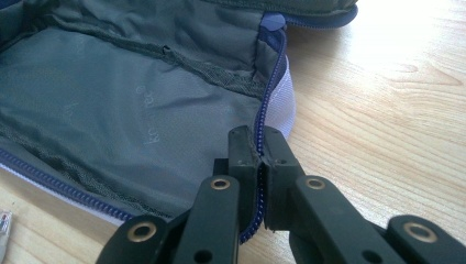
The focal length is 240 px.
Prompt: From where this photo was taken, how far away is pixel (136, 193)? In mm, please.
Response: 96 mm.

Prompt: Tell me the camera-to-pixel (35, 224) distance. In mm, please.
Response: Its depth is about 116 mm.

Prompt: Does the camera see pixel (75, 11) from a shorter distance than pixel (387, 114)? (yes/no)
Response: no

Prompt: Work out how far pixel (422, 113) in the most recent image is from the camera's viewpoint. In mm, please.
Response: 138 mm from the camera.

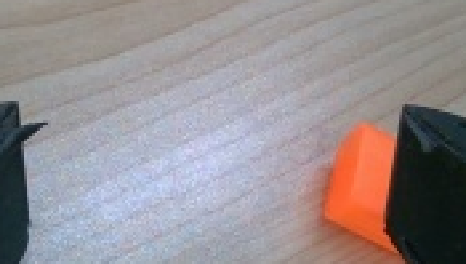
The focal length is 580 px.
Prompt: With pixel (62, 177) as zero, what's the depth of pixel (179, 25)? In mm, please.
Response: by 35 mm

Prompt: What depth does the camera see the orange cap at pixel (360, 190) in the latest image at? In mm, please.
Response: Looks like 122 mm.

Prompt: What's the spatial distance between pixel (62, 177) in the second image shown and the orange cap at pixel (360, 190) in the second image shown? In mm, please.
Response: Just about 61 mm.

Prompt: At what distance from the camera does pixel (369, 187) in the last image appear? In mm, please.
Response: 123 mm or so.

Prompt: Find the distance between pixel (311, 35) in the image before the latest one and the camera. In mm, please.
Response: Roughly 178 mm from the viewpoint.

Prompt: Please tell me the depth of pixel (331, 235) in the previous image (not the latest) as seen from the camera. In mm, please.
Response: Somewhere near 51 mm.

